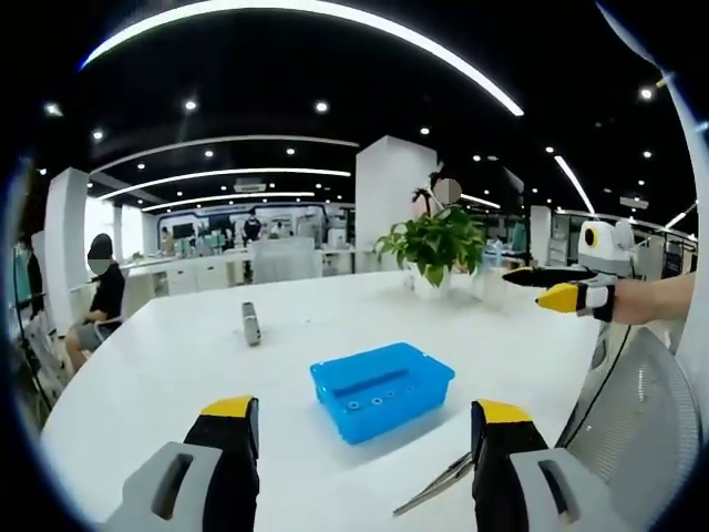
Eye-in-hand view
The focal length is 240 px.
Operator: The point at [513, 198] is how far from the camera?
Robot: approximately 1.565 meters
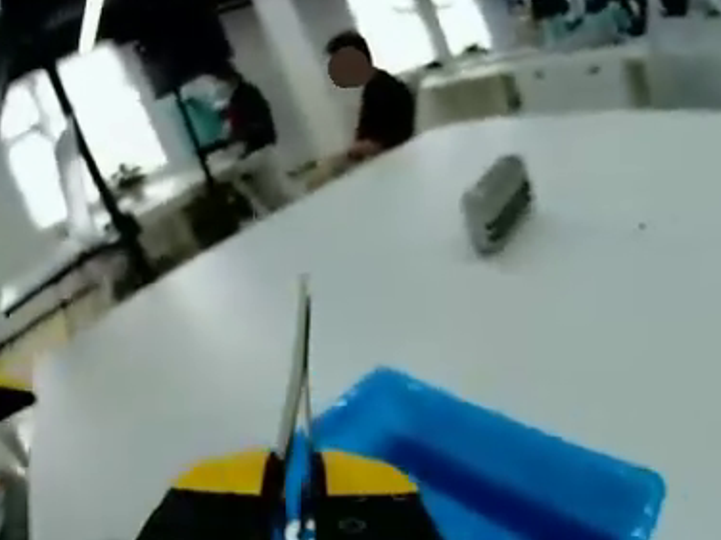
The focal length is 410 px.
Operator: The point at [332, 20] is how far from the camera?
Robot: approximately 3.506 meters
